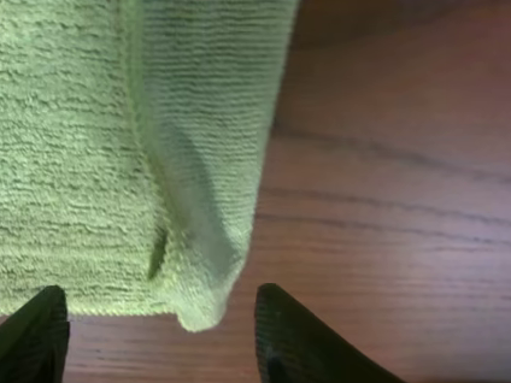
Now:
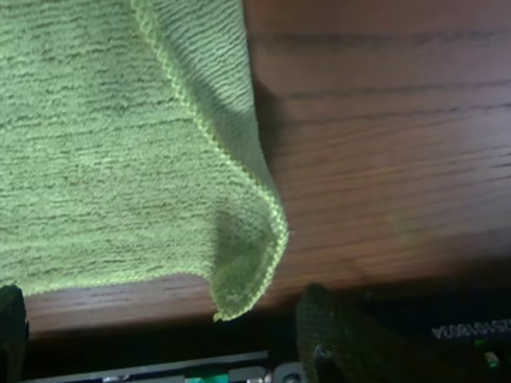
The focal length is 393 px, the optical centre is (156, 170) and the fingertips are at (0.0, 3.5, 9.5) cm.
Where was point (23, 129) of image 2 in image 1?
[69, 112]
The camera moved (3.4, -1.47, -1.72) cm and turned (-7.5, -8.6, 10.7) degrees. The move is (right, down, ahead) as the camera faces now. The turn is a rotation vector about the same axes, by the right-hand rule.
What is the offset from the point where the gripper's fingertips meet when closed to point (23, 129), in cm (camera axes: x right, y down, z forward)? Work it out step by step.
Match in image 1: (69, 112)
Lens distortion: small
Corrected for the turn = (69, 112) rotated by (7.5, 8.6, -10.7) degrees = (114, 72)
Parallax in x = 114 − 23 = 91 px
Pixels from centre = 114 − 156 = -42 px
Depth = (focal length × move right − pixels from centre × move ahead) / parallax = (393 × 3.4 − (-42) × (-1.72)) / 91 = (1336.2 − 72.24) / 91 = 1263.96 / 91 = 13.9 cm
Right of the camera = (x − centre x) × depth / focal length = (23 − 156) × 13.9 / 393 = -4.7 cm
Down from the camera = (y − centre y) × depth / focal length = (129 − 170) × 13.9 / 393 = -1.5 cm
Offset = (right, down, depth) − fingertips = (-4.7, -1.5, 13.9) − (0.0, 3.5, 9.5) = (-4.7, -5.0, 4.4) cm
Would the fingertips close on that exact spot? no
